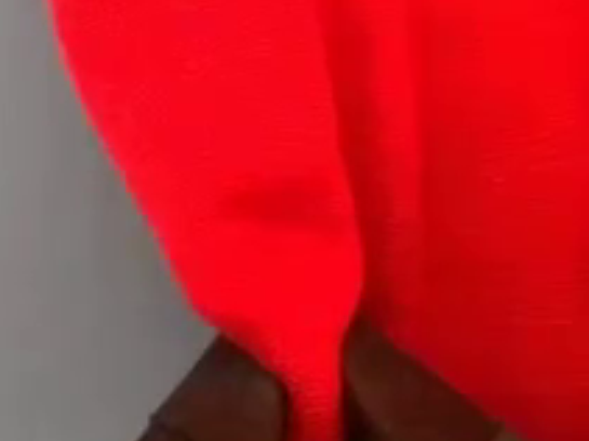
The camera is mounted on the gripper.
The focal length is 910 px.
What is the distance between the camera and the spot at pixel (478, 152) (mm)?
Depth: 118 mm.
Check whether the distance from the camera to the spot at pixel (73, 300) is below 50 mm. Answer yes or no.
no
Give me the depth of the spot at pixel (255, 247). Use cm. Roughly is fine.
Maybe 10 cm.
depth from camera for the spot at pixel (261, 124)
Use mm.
The depth is 105 mm.
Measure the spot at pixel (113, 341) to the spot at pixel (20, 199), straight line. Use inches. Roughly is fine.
They're about 1 in apart.
